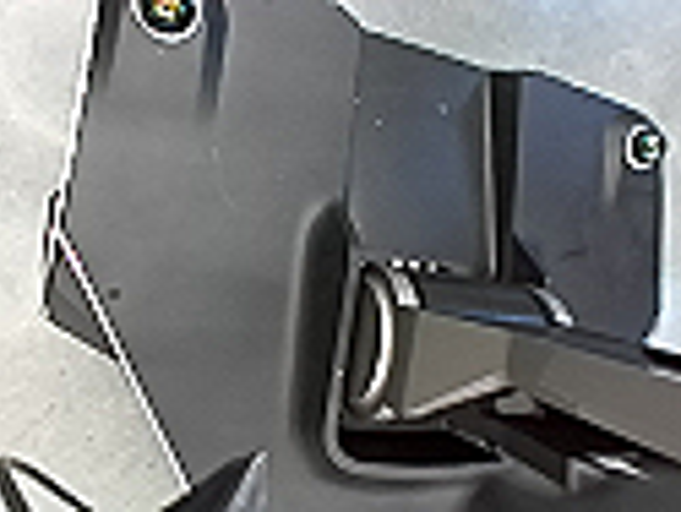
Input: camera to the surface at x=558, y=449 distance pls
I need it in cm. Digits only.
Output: 27.3
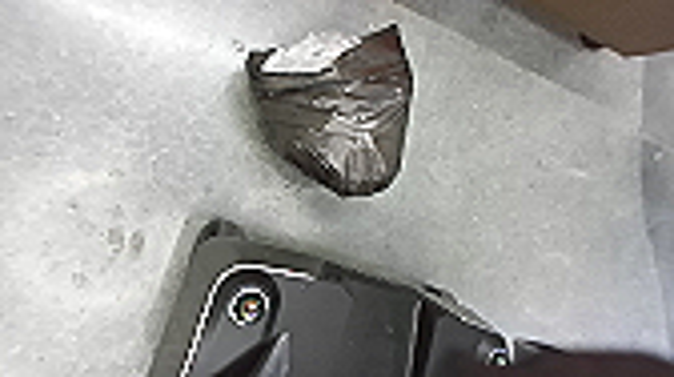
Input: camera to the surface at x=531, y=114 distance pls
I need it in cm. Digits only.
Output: 118.7
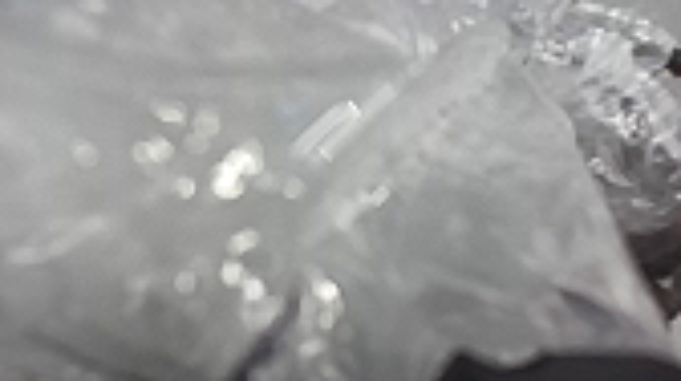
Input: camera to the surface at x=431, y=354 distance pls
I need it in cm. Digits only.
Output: 12.5
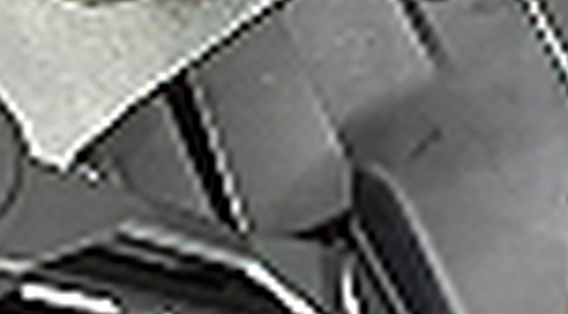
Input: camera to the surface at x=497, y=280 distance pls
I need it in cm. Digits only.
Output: 57.5
